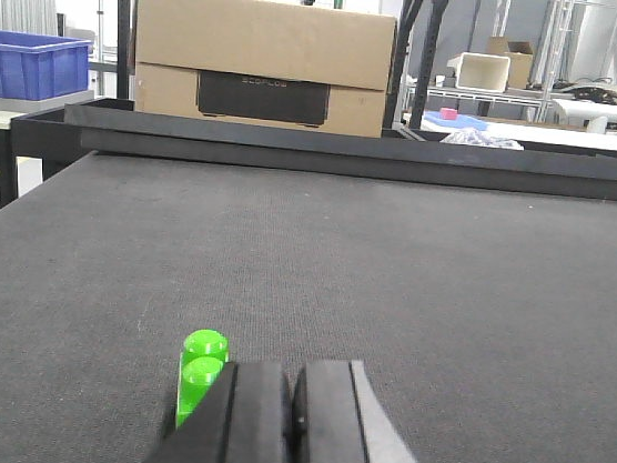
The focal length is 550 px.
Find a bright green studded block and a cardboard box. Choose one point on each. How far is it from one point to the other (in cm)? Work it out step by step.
Bright green studded block: pixel (199, 372), depth ≈ 31.7 cm
Cardboard box: pixel (262, 67), depth ≈ 98.4 cm
Gap across the image ≈ 38.9 cm
Depth gap = 98.4 − 31.7 = 66.7 cm
Distance = √(gap across the image² + depth gap²) = √(38.9² + 66.7²) = 77.2 cm
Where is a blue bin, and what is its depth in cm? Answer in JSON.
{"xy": [12, 63], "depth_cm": 147.5}
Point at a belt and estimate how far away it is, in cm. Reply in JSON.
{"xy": [383, 277], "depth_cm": 60.0}
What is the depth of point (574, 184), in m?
1.05
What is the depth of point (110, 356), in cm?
40.6
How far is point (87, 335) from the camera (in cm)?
43.0
